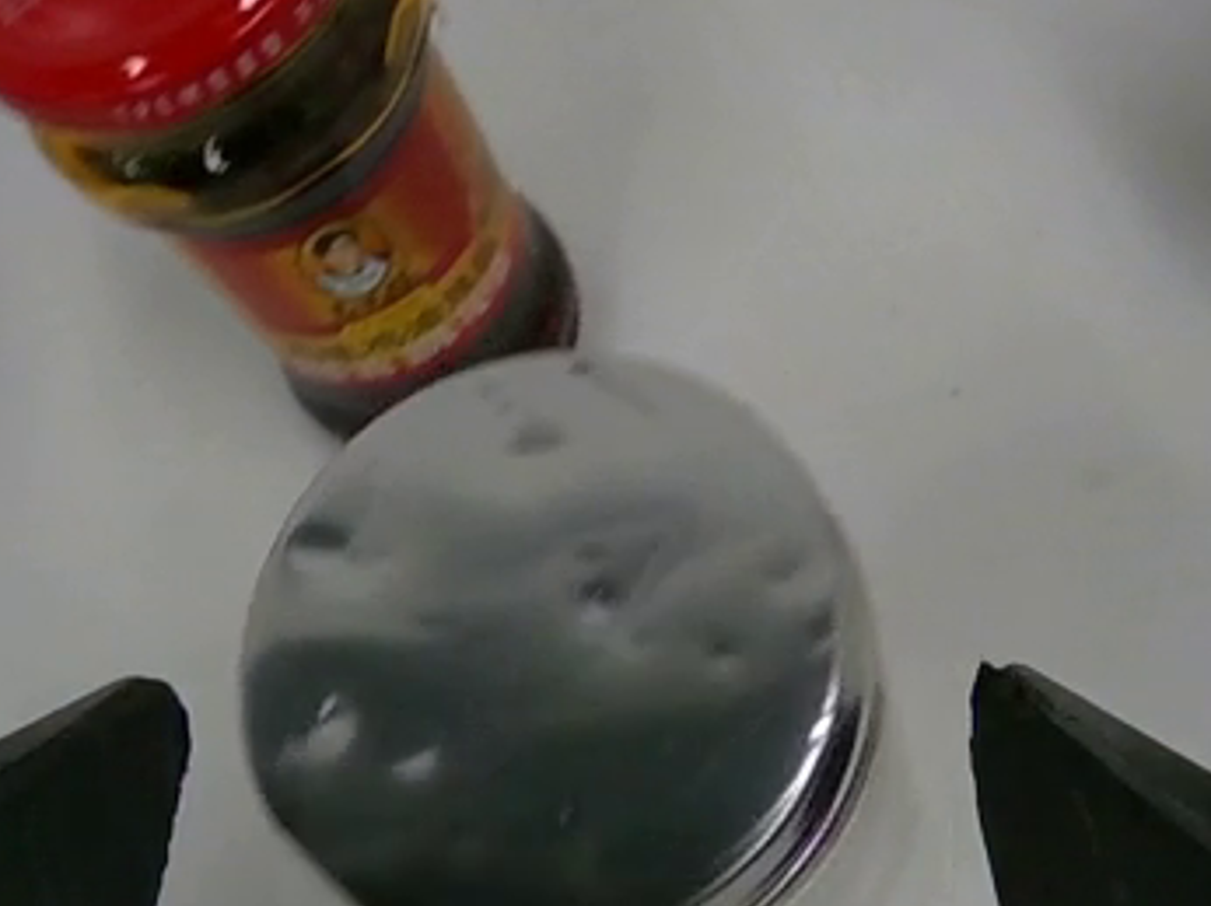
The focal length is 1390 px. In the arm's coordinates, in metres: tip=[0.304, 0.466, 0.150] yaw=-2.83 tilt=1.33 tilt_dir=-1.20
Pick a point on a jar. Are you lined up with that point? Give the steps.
Jar: at (565, 659)
Where the gripper would land, going straight down: (574, 703)
Gap right in the picture ≈ 0.007 m
Gap up in the picture ≈ -0.005 m, ignoring height (the point only appears above the landing spot because of the viewpoint)
Picture right, in the arm's axes = (cos(yaw), sin(yaw)) = (cos(-2.83), sin(-2.83)) = (-0.952, -0.307)
Picture up, in the arm's axes = (-sin(yaw), cos(yaw)) = (0.307, -0.952)
Move = gap right · picture right + gap up · picture up = 0.007 · (-0.952, -0.307) + (-0.005) · (0.307, -0.952) = (-0.008, 0.003) m
Target = tip + move = (0.304, 0.466) + (-0.008, 0.003) = (0.296, 0.469) m
Distance to move = √((-0.008)² + 0.003²) = 0.009 m
Lined up (within 0.02 m)? 0.009 < 0.02, so yes
